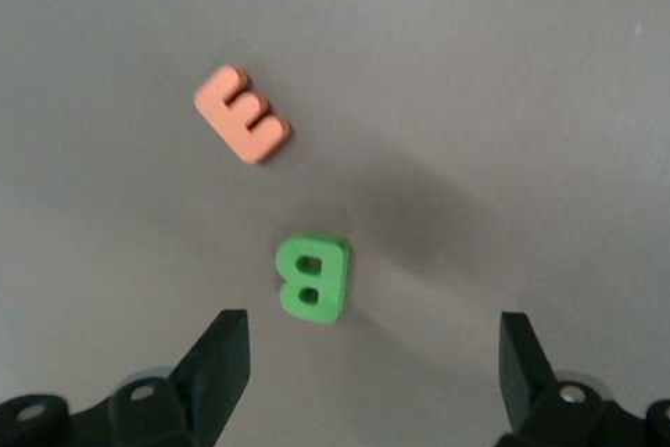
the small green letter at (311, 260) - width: 2.5 centimeters
